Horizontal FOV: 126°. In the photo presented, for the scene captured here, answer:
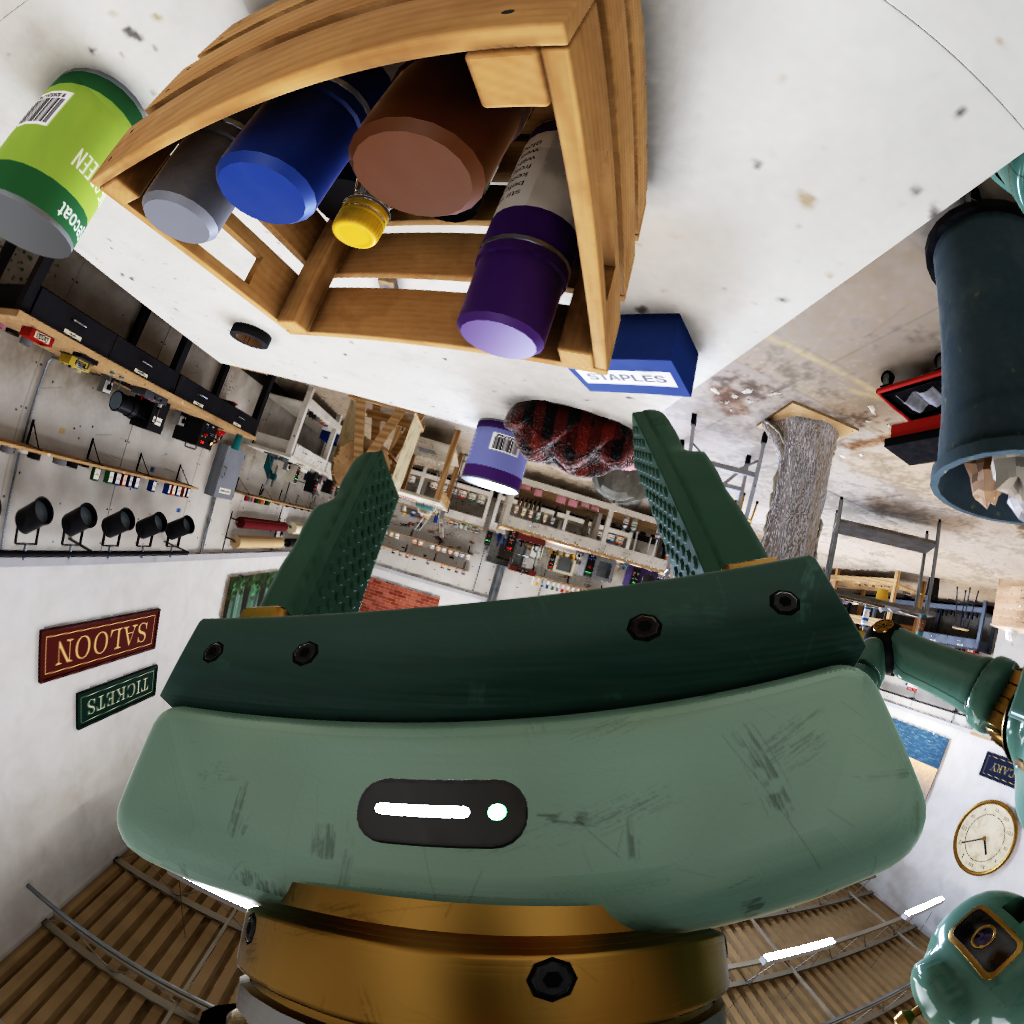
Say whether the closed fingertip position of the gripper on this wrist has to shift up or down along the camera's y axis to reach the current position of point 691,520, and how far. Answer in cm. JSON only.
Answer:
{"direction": "down", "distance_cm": 2.0}

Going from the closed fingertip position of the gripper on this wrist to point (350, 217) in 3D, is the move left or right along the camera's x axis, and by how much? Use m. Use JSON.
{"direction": "left", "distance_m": 0.092}

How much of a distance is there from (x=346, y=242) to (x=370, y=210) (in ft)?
0.098

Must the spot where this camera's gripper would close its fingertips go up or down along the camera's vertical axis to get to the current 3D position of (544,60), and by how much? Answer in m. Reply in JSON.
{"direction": "up", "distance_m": 0.116}

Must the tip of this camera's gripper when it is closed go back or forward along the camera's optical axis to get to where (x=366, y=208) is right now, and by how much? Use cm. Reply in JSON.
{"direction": "forward", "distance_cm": 7.0}

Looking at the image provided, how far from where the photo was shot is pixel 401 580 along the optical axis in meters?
9.948

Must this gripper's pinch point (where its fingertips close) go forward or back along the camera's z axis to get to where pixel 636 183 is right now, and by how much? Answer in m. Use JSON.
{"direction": "forward", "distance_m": 0.112}

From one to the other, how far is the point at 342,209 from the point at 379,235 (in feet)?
0.095

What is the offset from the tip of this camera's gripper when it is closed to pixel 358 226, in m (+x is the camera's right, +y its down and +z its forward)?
(-0.088, -0.147, 0.073)

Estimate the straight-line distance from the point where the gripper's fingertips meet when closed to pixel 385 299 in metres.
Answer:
0.286

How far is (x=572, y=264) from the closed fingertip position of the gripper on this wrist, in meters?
0.197

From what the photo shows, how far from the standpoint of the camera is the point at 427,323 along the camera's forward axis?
346 mm

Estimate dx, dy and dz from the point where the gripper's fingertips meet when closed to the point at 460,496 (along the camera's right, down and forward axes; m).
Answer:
(-1.067, -0.303, 9.450)

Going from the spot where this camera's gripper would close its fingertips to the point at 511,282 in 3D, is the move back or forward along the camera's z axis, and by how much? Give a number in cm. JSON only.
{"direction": "forward", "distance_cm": 10.0}

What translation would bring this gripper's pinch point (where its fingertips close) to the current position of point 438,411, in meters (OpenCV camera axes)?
(-0.213, -0.274, 1.169)

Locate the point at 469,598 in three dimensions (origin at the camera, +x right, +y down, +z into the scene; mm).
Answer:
(-931, 1896, 10040)

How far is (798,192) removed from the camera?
0.869 ft

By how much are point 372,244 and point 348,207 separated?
0.029 m

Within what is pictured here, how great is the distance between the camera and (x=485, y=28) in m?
0.082

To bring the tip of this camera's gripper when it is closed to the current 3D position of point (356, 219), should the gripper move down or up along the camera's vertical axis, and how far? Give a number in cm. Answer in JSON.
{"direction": "up", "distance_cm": 15.0}
